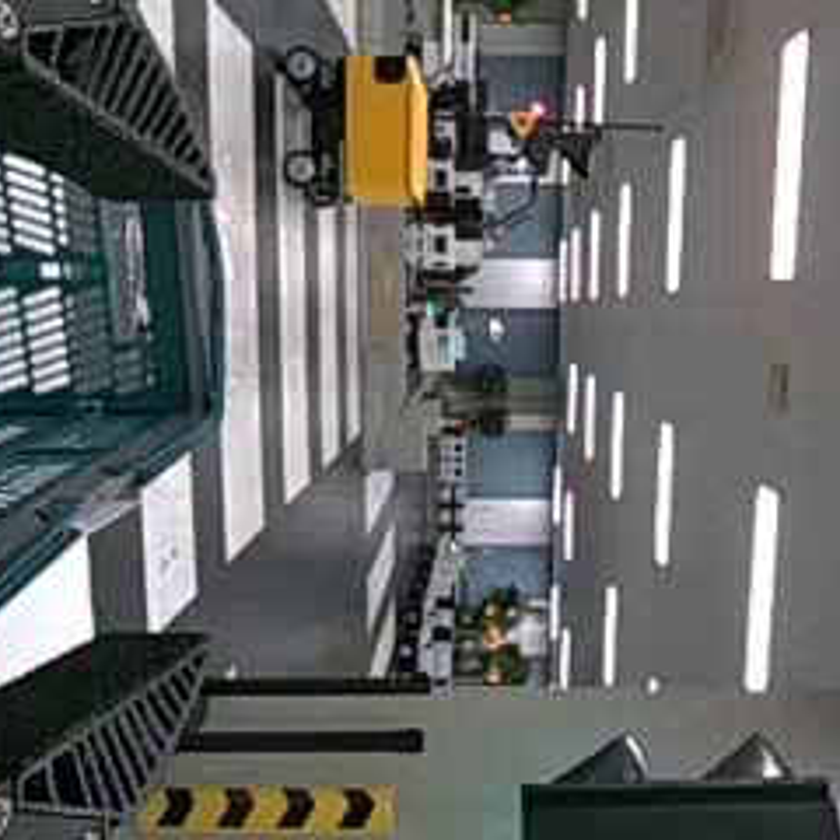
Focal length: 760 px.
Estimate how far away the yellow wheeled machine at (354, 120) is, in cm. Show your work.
Real size ≈ 72.0 cm
Edge pixels: (351, 202), (357, 59)
Size in pixels = √((357 - 351)² + (202 - 59)²) = 143 px
Distance from the camera = focal length · real size / size in pixels = 760 · 72.0 / 143 = 382.7 cm
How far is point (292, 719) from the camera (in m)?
2.894
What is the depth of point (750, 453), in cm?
456.5
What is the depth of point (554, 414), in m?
13.039
